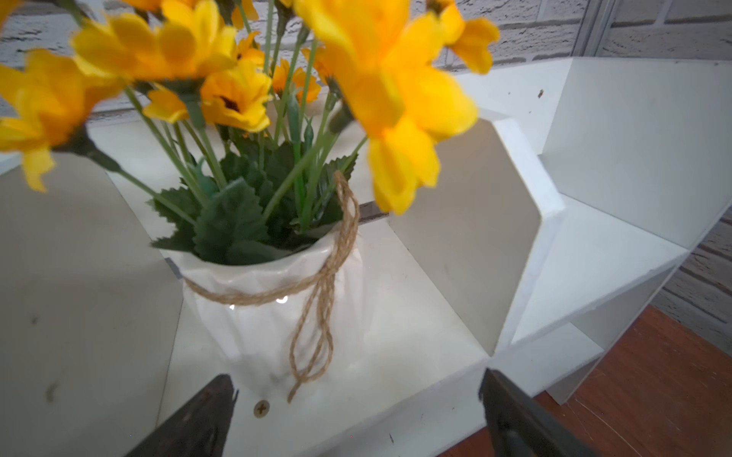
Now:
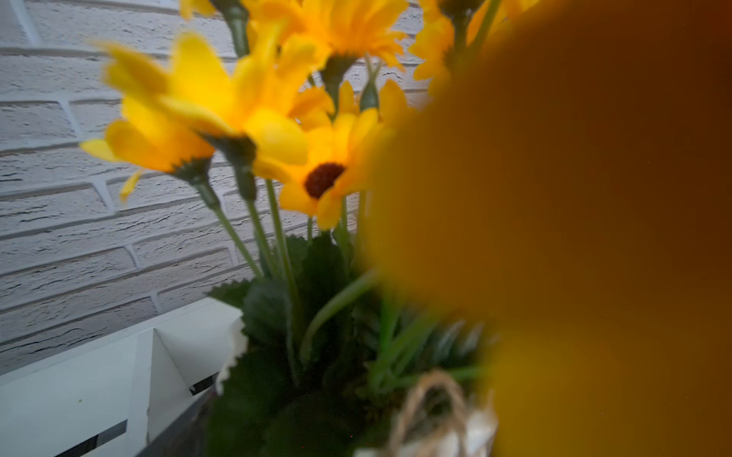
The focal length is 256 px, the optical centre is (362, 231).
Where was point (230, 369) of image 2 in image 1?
moved
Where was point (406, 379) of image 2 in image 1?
moved
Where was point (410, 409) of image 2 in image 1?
moved
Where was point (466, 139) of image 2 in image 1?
out of view
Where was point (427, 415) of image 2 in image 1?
moved
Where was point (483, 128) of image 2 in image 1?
out of view
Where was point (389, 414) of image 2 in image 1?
moved
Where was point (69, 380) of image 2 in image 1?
out of view
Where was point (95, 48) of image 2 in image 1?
out of view
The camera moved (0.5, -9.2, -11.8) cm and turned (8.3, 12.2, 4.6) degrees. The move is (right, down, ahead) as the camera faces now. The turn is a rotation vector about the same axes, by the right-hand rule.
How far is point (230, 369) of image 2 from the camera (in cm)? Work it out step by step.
In image 1: it moved, so can't triangulate
Estimated depth ≈ 6.9 cm
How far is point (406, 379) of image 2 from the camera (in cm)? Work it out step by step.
In image 1: it moved, so can't triangulate
Estimated depth ≈ 6.7 cm
